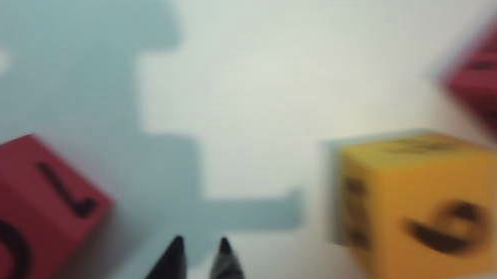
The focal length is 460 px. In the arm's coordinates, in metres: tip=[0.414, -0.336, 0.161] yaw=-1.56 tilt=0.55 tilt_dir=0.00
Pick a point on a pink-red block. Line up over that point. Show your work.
Pink-red block: at (5, 228)
Where the gripper would land: (222, 163)
Offset right in the picture ≈ -0.075 m
Offset up in the picture ≈ -0.016 m
Picture right, in the arm's axes = (cos(yaw), sin(yaw)) = (cos(-1.56), sin(-1.56)) = (0.011, -1.000)
Picture up, in the arm's axes = (-sin(yaw), cos(yaw)) = (1.000, 0.011)
Move = offset right · picture right + offset up · picture up = -0.075 · (0.011, -1.000) + (-0.016) · (1.000, 0.011) = (-0.017, 0.075) m
Target = tip + move = (0.414, -0.336) + (-0.017, 0.075) = (0.397, -0.261) m
Distance to move = √((-0.017)² + 0.075²) = 0.077 m
Lined up before the move (within 0.02 m)? 0.077 ≥ 0.02, so no
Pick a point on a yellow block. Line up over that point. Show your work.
Yellow block: at (424, 203)
Where the gripper would land: (222, 163)
Offset right in the picture ≈ 0.076 m
Offset up in the picture ≈ -0.005 m
Picture right, in the arm's axes = (cos(yaw), sin(yaw)) = (cos(-1.56), sin(-1.56)) = (0.011, -1.000)
Picture up, in the arm's axes = (-sin(yaw), cos(yaw)) = (1.000, 0.011)
Move = offset right · picture right + offset up · picture up = 0.076 · (0.011, -1.000) + (-0.005) · (1.000, 0.011) = (-0.004, -0.076) m
Target = tip + move = (0.414, -0.336) + (-0.004, -0.076) = (0.410, -0.412) m
Distance to move = √((-0.004)² + (-0.076)²) = 0.076 m
Lined up before the move (within 0.02 m)? 0.076 ≥ 0.02, so no
